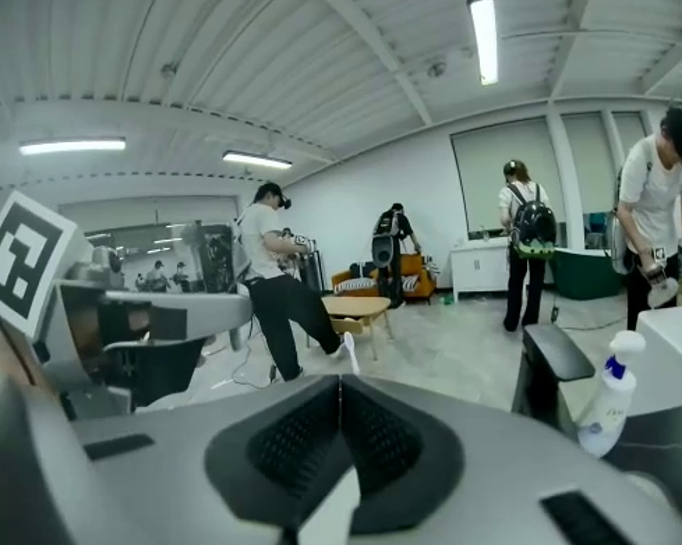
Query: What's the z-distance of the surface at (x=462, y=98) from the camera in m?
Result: 2.18
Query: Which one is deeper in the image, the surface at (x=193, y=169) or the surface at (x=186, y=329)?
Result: surface at (x=193, y=169)
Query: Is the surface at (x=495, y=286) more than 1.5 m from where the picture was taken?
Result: Yes.
